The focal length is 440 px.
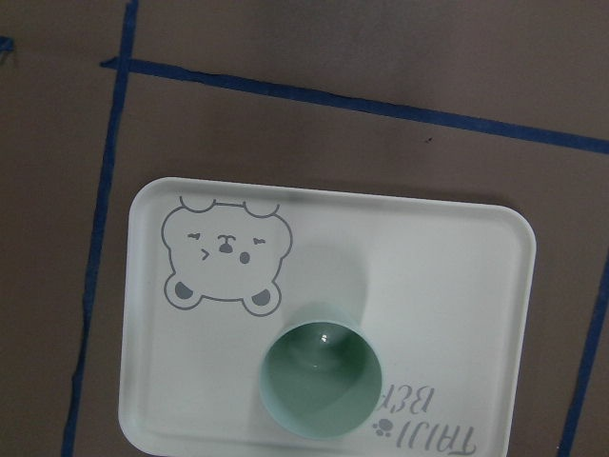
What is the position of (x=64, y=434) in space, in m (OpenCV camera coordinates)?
(-0.200, 0.172, 0.363)

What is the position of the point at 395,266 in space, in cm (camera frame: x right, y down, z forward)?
(7.0, 3.0, 34.3)

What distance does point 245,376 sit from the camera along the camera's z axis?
0.354 m

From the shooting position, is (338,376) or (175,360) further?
(175,360)

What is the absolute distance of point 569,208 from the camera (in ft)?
1.110

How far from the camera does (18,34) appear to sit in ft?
1.109

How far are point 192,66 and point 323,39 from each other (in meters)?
0.101

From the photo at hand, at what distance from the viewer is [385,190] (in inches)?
13.40

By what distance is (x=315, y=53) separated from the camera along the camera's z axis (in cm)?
33.4

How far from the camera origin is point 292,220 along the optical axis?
342mm

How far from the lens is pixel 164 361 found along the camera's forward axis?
35.2cm

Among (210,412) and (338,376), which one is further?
(210,412)

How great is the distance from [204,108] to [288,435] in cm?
27.0

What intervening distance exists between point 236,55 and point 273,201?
0.375 ft

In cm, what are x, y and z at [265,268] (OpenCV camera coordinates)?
(-3.1, 3.2, 34.6)

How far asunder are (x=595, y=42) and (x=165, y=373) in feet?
1.374

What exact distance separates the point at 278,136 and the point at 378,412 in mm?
233

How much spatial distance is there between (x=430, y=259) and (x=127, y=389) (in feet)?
0.857

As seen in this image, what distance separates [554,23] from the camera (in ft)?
1.074

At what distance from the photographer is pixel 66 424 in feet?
1.189
